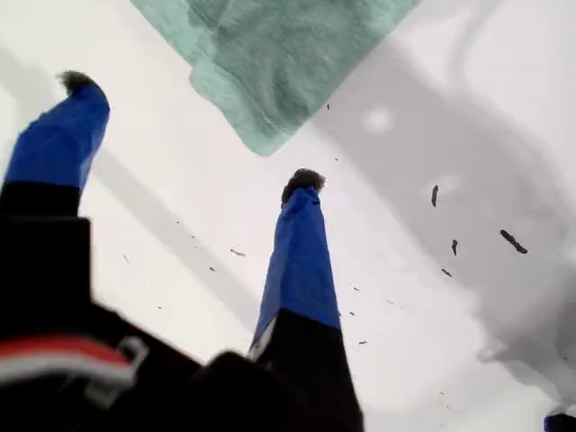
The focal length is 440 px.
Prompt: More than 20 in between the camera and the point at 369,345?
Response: No.

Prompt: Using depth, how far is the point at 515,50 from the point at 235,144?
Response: Approximately 4.9 in.

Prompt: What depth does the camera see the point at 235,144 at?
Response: Approximately 8.6 in.

